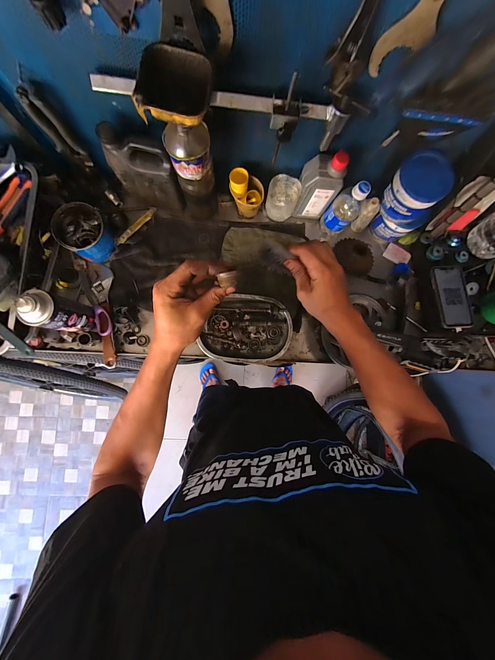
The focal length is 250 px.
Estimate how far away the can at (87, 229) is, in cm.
55.3
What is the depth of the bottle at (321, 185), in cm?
56.1
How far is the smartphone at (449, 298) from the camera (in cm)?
59.0
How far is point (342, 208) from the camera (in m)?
0.55
